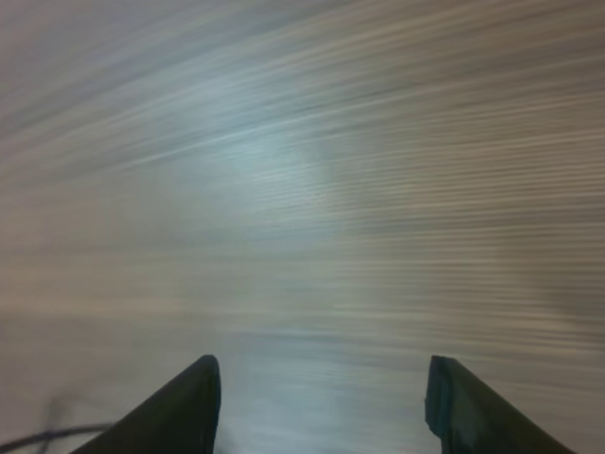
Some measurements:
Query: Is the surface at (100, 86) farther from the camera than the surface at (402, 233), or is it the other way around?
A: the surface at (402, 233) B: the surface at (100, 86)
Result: B
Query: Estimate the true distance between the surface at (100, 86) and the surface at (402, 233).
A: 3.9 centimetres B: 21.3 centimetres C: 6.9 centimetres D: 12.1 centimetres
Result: B
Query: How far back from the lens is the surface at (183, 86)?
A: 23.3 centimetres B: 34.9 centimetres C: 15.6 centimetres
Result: A
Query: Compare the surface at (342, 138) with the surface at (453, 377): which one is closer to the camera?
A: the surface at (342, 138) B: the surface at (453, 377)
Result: B
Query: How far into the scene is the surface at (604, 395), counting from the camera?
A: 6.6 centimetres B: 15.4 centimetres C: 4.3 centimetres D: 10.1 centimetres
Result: B
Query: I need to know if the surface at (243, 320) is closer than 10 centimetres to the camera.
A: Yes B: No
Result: B
